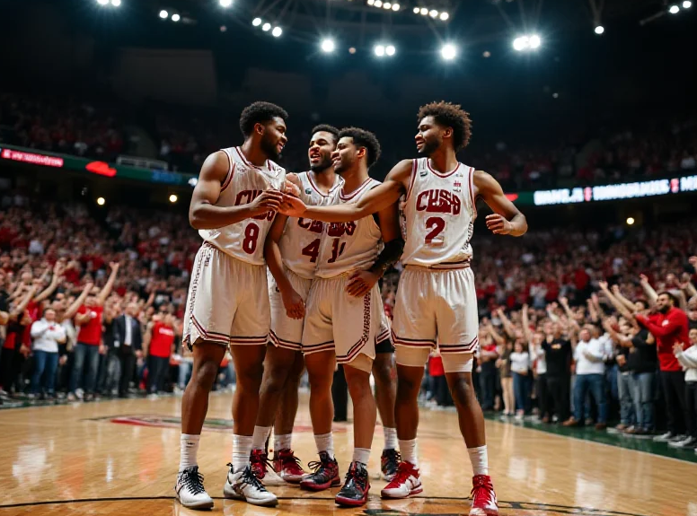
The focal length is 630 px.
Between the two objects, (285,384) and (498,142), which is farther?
(498,142)

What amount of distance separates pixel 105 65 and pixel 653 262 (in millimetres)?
20621

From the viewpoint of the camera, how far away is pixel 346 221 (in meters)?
4.05

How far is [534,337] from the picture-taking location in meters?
11.9

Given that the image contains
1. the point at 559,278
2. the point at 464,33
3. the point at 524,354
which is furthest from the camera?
the point at 464,33

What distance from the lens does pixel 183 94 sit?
26.0 m

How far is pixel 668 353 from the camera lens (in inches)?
321

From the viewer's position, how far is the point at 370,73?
88.2ft

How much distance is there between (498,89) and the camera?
26410mm

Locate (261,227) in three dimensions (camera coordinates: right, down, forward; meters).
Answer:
(-0.55, -0.19, 4.00)

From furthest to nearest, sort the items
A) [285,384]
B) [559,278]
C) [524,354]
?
[559,278] → [524,354] → [285,384]

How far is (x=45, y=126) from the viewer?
2155 centimetres

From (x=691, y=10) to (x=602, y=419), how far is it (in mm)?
14615

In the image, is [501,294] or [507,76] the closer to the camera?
[501,294]

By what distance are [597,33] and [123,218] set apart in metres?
16.9

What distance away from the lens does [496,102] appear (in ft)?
88.1

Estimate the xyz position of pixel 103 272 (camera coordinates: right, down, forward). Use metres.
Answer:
(-6.88, 0.40, 17.60)

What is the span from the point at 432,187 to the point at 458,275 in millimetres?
612

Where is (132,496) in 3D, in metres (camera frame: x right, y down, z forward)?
(-1.20, 1.33, 3.48)

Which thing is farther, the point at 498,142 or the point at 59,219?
the point at 498,142

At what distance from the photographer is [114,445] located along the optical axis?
5.74 metres

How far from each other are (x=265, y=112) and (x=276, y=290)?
1226 mm

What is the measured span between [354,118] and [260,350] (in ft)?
81.1
